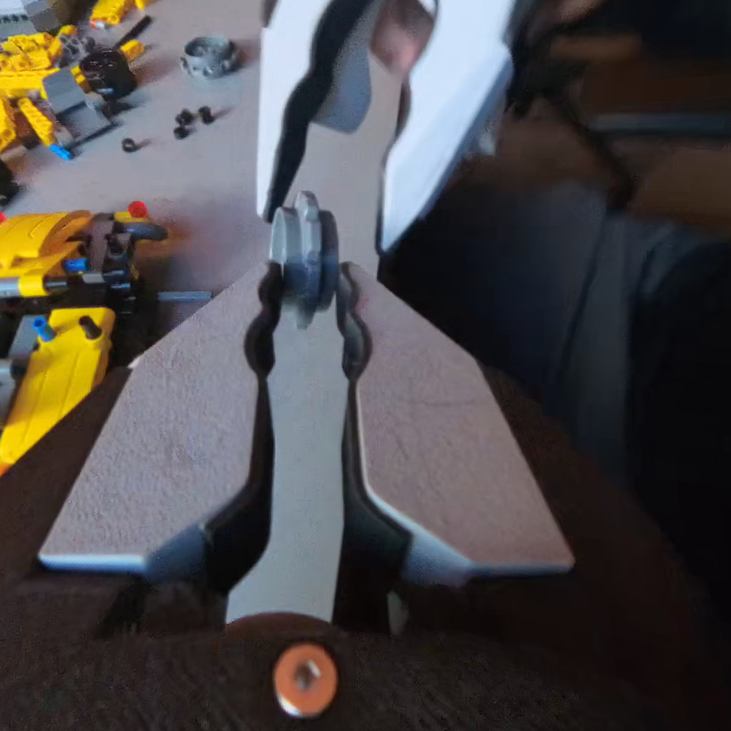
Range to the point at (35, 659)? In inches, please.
2.1 inches

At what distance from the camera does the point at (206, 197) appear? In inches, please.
10.0 inches

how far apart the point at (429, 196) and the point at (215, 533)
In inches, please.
4.6 inches

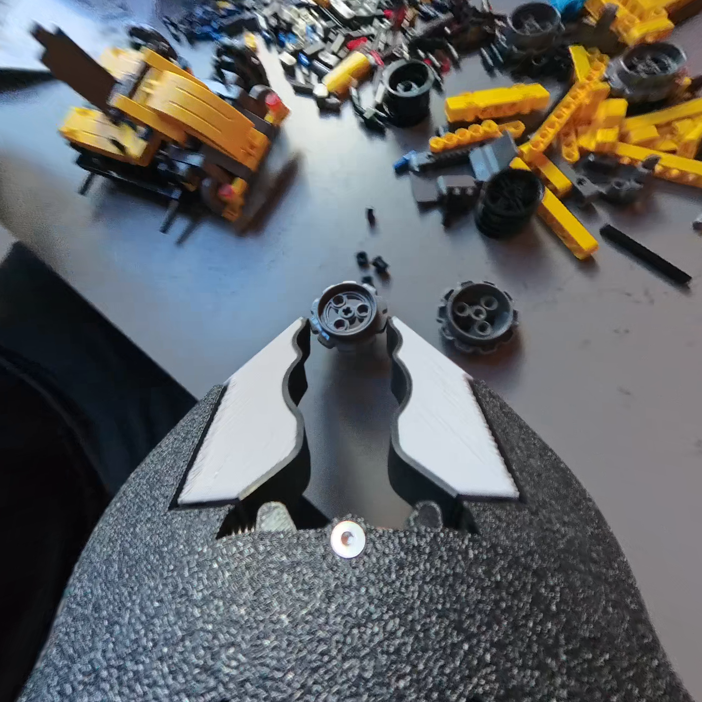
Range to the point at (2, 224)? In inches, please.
9.0 inches

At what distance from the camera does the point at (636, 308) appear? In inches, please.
5.9 inches

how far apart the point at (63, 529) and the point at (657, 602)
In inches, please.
13.6 inches

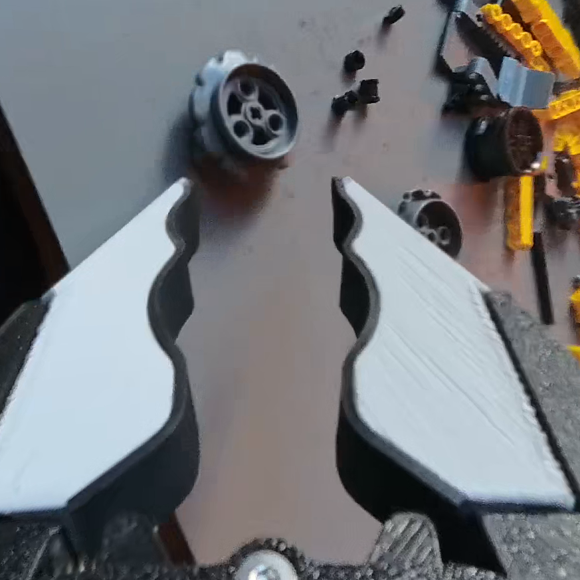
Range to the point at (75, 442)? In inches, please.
2.8 inches

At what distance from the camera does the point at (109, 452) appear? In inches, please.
2.7 inches

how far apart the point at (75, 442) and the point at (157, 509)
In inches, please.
0.6 inches

